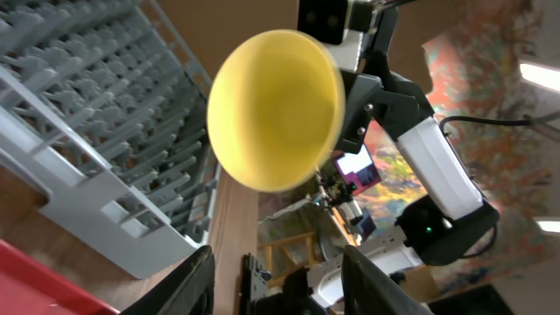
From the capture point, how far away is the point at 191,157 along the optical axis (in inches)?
19.66

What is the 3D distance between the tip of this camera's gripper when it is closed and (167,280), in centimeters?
3.8

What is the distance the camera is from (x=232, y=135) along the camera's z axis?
178 mm

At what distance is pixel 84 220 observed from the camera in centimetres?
32.1

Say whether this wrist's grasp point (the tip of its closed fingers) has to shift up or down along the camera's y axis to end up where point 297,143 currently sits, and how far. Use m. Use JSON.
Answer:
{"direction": "up", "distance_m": 0.043}

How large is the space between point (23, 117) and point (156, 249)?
199 millimetres

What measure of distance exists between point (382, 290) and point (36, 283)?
343 millimetres

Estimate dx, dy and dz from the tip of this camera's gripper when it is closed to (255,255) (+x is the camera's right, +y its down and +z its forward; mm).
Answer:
(-62, 219, 640)

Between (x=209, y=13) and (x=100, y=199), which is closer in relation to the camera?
(x=100, y=199)

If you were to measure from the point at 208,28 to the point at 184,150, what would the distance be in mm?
342

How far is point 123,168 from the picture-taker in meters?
0.431

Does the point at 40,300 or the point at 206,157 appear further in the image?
the point at 206,157

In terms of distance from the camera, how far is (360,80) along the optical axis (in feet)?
0.726

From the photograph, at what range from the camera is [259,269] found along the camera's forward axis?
2.165 feet

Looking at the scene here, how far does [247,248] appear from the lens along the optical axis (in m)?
0.710

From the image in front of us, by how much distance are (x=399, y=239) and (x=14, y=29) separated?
0.578 metres

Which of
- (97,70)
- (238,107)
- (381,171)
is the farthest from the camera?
(381,171)

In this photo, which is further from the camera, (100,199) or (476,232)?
(476,232)

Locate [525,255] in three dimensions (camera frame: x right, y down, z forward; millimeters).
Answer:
(2268, 894, 2598)

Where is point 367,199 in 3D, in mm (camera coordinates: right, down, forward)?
(796, 369, 2579)

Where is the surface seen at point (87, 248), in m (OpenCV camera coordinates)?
(-0.233, 0.109, 0.338)

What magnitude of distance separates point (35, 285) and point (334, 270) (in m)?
0.409

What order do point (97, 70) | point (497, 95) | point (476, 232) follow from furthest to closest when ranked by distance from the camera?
point (497, 95) > point (97, 70) > point (476, 232)

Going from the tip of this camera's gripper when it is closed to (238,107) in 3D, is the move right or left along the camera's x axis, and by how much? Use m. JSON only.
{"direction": "left", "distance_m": 0.026}

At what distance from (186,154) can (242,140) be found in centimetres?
36.7

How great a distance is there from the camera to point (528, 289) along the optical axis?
2.736 m

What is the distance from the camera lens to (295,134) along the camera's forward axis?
0.193 metres
